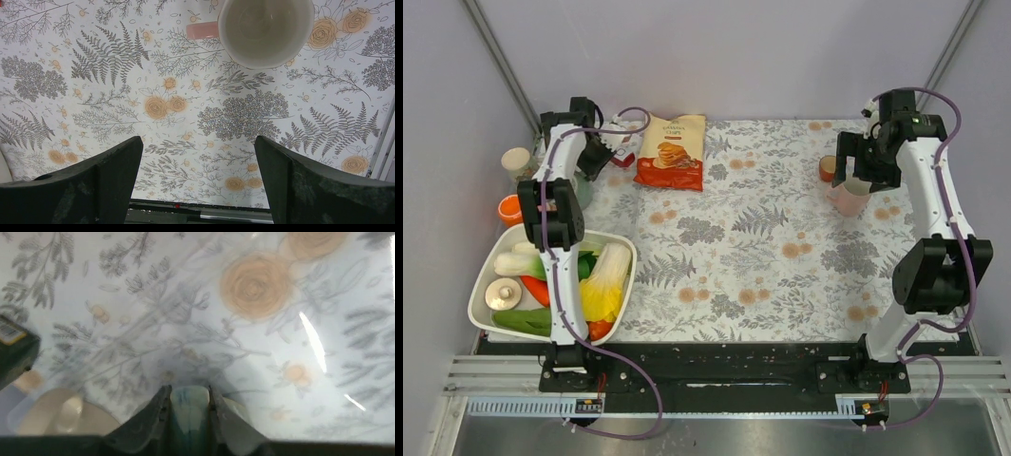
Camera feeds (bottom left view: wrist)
Depth check: which is nearer the camera, the surface at (x=256, y=393) or the mug seen at (x=189, y=413)? -> the mug seen at (x=189, y=413)
Work out how much farther the surface at (x=25, y=396) lies from the camera than the surface at (x=274, y=305) does. -> 10.8cm
What distance separates the surface at (x=390, y=298) from the mug seen at (x=189, y=413)? -> 12.0cm
The surface at (x=243, y=339) or the surface at (x=390, y=298): which one is nearer the camera? -> the surface at (x=390, y=298)
